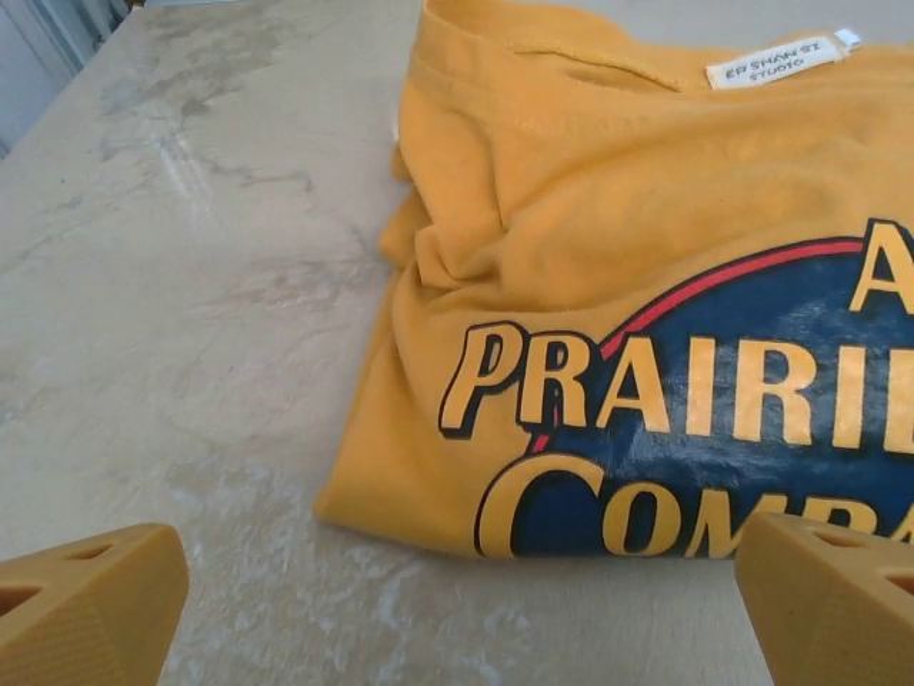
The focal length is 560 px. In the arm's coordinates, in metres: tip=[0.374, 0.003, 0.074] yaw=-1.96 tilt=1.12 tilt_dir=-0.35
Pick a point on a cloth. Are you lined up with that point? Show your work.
Cloth: at (614, 272)
Going straight down, the gripper lands at: (473, 617)
Offset right in the image ≈ 0.041 m
Offset up in the image ≈ 0.073 m
Image right, in the arm's axes = (cos(yaw), sin(yaw)) = (cos(-1.96), sin(-1.96)) = (-0.379, -0.925)
Image up, in the arm's axes = (-sin(yaw), cos(yaw)) = (0.925, -0.379)
Move = offset right × image right + offset up × image up = 0.041 × (-0.379, -0.925) + 0.073 × (0.925, -0.379) = (0.052, -0.066) m
Target = tip + move = (0.374, 0.003) + (0.052, -0.066) = (0.426, -0.063) m
Length of the move = √(0.052² + (-0.066)²) = 0.084 m
Lined up (within 0.02 m)? 0.084 ≥ 0.02, so no
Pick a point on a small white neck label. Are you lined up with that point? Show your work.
Small white neck label: at (776, 62)
Going straight down, the gripper lands at: (473, 617)
Offset right in the image ≈ 0.111 m
Offset up in the image ≈ 0.162 m
Image right, in the arm's axes = (cos(yaw), sin(yaw)) = (cos(-1.96), sin(-1.96)) = (-0.379, -0.925)
Image up, in the arm's axes = (-sin(yaw), cos(yaw)) = (0.925, -0.379)
Move = offset right × image right + offset up × image up = 0.111 × (-0.379, -0.925) + 0.162 × (0.925, -0.379) = (0.108, -0.164) m
Target = tip + move = (0.374, 0.003) + (0.108, -0.164) = (0.482, -0.161) m
Length of the move = √(0.108² + (-0.164)²) = 0.196 m
Lined up (within 0.02 m)? 0.196 ≥ 0.02, so no
